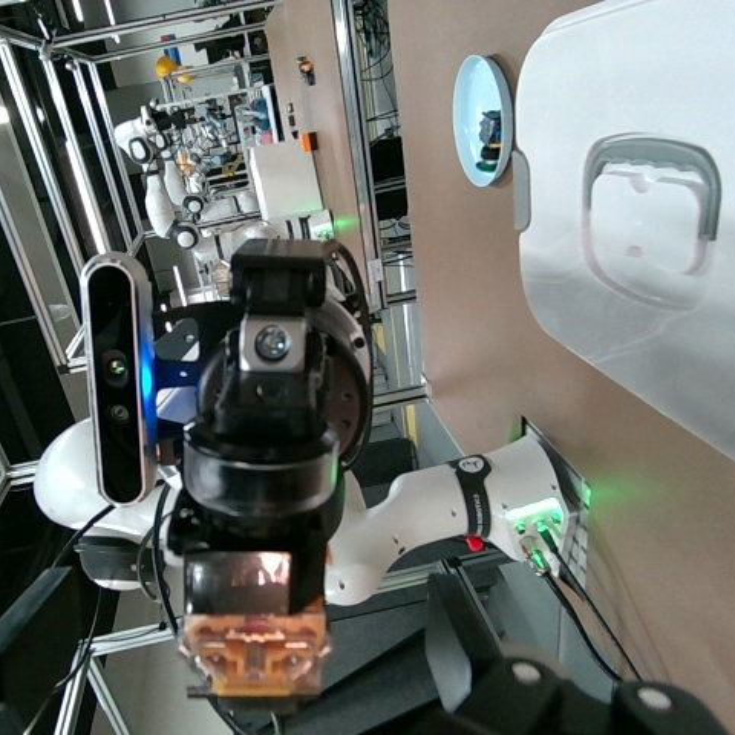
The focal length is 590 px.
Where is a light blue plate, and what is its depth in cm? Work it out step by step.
Pixel: (481, 91)
Edges: (483, 57), (483, 186)
Apparent span = 186 − 57 = 129 px
Actual span ≈ 17.4 cm
Depth = focal length × actual span ÷ apparent span = 590 × 17.4 ÷ 129 = 79.6 cm
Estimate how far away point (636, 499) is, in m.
0.69
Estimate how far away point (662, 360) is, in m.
0.35
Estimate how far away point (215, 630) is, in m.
0.27
